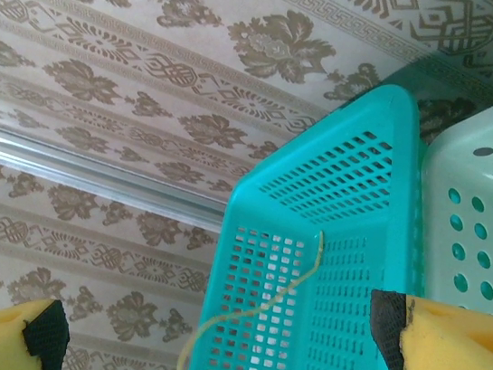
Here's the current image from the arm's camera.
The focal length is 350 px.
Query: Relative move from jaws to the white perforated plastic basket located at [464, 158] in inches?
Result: You'd move 4.9 inches to the right, 0.3 inches up and 3.7 inches forward.
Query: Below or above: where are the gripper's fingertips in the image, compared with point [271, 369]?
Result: In the image, the gripper's fingertips are above point [271, 369].
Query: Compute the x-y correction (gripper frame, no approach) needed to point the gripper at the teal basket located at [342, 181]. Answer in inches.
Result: To line the gripper up with the teal basket located at [342, 181] in its own frame, it should move 4.1 inches to the right and 2.2 inches down.
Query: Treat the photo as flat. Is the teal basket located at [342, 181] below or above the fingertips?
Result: In the photo, the teal basket located at [342, 181] is above the fingertips.
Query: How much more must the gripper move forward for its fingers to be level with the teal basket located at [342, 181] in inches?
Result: The teal basket located at [342, 181]: 7.7 inches.
